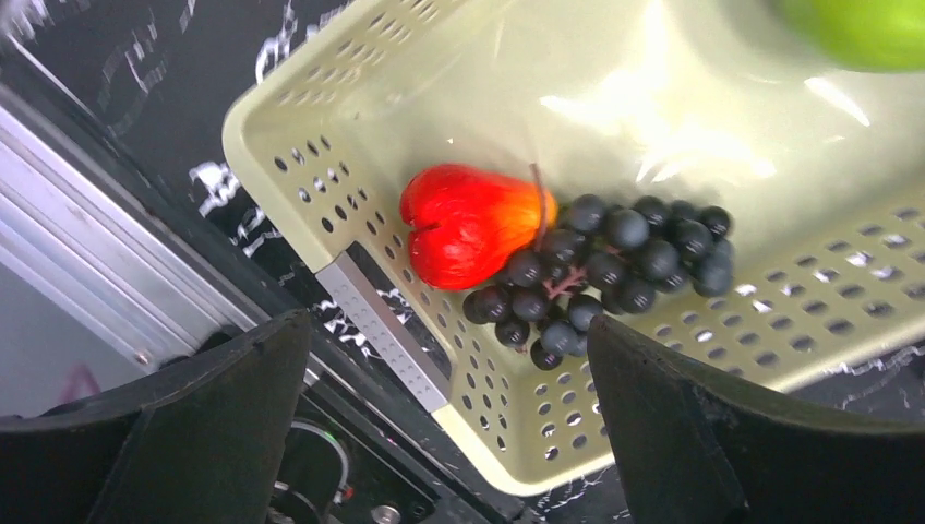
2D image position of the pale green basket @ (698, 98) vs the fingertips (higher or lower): higher
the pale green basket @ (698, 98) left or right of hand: right
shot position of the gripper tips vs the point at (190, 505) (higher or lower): higher
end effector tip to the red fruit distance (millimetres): 67
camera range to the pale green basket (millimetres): 223
